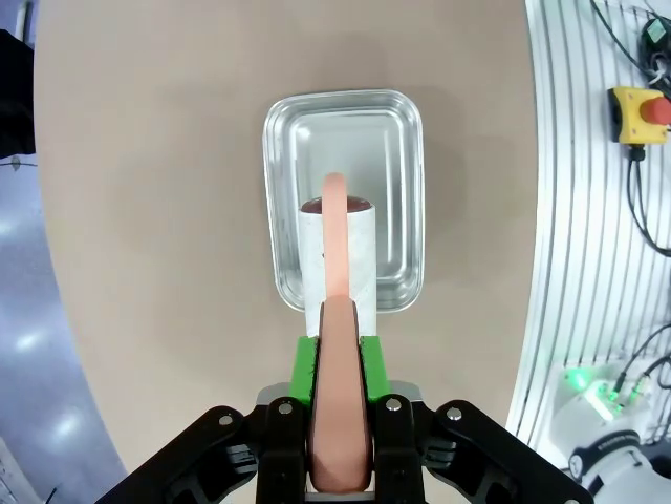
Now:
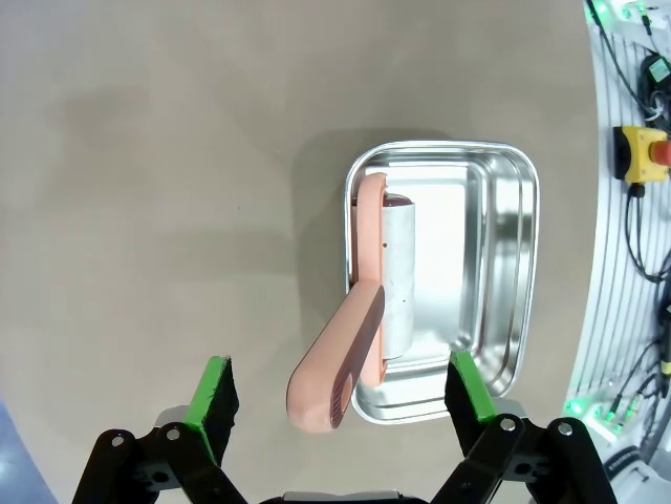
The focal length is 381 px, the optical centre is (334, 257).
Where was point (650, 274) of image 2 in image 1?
[663, 248]
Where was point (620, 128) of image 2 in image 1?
[613, 89]
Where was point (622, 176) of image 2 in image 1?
[617, 139]
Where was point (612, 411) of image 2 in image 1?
[616, 390]
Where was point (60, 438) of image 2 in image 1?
[96, 329]
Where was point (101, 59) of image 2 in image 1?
[133, 58]
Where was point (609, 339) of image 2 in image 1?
[615, 312]
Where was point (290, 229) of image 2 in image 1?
[252, 166]
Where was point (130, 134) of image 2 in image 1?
[152, 107]
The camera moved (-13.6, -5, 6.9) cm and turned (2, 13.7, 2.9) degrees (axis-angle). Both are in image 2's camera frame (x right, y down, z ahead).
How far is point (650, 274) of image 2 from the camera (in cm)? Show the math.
In image 1: (663, 248)
Lens distortion: too large to triangulate
Depth by eye: about 49.7 cm
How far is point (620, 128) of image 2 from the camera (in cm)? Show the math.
In image 1: (613, 89)
Lens distortion: too large to triangulate
Depth by eye: about 41.0 cm
